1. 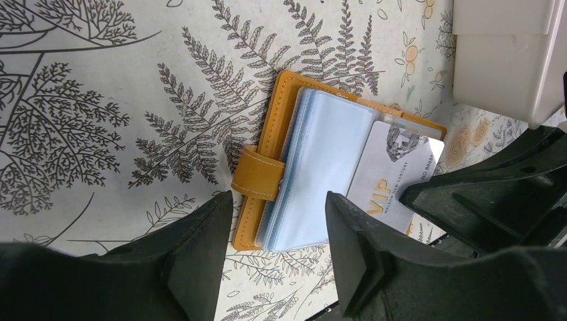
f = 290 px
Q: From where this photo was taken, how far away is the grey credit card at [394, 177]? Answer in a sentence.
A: In this image, the depth of the grey credit card at [394, 177] is roughly 19.7 cm.
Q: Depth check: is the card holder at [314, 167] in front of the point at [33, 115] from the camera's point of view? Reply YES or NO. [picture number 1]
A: NO.
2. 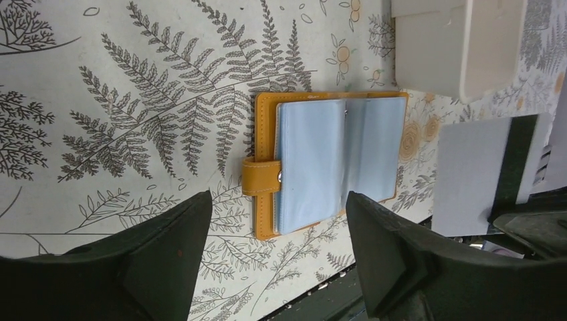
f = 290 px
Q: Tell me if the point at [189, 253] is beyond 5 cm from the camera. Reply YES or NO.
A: YES.
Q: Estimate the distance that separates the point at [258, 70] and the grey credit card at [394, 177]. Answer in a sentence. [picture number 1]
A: The real-world distance between the point at [258, 70] and the grey credit card at [394, 177] is approximately 11.8 cm.
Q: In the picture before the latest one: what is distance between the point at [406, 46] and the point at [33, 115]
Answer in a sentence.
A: The real-world distance between the point at [406, 46] and the point at [33, 115] is approximately 20.6 cm.
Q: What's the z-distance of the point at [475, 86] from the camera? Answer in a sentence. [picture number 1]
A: The point at [475, 86] appears at a camera distance of 21.6 cm.
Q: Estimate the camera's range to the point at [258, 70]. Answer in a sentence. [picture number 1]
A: Measured from the camera, the point at [258, 70] is 14.1 cm away.
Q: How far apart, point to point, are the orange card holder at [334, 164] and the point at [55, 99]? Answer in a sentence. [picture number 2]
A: From the orange card holder at [334, 164] to the point at [55, 99] it is 17.2 cm.
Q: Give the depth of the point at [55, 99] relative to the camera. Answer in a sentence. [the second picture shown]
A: From where the picture was taken, the point at [55, 99] is about 12.7 cm away.
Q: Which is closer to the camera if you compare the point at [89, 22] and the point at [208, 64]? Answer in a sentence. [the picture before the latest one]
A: Depth-wise, of the point at [89, 22] and the point at [208, 64], the nearer is the point at [89, 22].
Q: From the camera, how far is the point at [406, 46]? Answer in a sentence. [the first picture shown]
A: The camera depth at the point at [406, 46] is 19.4 cm.
